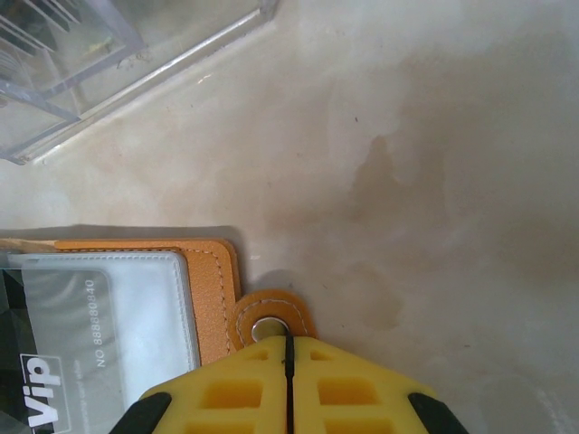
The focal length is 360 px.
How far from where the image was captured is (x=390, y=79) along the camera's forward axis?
0.077m

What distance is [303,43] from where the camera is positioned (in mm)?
81

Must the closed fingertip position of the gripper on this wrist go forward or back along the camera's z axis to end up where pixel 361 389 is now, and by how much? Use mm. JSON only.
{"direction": "back", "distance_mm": 22}

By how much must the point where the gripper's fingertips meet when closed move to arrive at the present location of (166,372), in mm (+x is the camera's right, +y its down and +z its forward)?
(-36, 9, 9)

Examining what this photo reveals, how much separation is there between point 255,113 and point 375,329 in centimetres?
6.1

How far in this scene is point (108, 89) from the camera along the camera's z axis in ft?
0.324

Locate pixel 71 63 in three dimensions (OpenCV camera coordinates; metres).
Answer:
(-0.063, -0.045, 0.101)

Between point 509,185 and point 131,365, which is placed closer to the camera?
point 509,185

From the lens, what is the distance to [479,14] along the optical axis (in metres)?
0.070

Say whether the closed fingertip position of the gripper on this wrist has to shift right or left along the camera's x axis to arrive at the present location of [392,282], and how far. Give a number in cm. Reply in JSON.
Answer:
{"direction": "right", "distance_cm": 2.4}

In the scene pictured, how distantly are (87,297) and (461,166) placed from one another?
10.6 cm

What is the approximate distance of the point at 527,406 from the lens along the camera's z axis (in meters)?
0.080

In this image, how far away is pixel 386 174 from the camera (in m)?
0.081

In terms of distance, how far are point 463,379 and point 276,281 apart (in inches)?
2.00

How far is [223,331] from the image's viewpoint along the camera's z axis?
97 millimetres

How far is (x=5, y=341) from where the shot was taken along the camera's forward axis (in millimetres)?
109

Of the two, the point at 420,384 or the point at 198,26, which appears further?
the point at 198,26

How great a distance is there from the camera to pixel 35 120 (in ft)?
0.355

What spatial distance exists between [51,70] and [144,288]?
7.0cm

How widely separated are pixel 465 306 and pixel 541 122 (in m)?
0.042

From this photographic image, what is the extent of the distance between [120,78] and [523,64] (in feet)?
0.317

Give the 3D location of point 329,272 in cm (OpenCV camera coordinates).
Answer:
(1.0, 1.3, 8.9)

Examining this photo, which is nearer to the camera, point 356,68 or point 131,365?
point 356,68

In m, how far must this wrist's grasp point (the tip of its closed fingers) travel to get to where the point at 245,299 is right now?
0.019

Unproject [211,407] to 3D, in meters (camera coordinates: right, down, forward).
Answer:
(-0.015, 0.035, 0.067)
